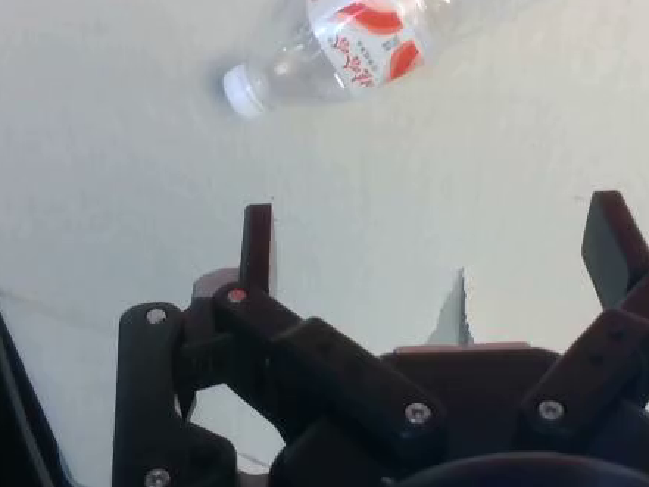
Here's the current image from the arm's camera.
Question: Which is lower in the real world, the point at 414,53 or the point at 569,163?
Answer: the point at 569,163

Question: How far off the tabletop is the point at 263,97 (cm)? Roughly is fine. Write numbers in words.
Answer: four centimetres

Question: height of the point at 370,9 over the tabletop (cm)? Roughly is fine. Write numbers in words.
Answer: six centimetres

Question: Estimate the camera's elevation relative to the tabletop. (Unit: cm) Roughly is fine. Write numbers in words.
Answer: fifty-three centimetres

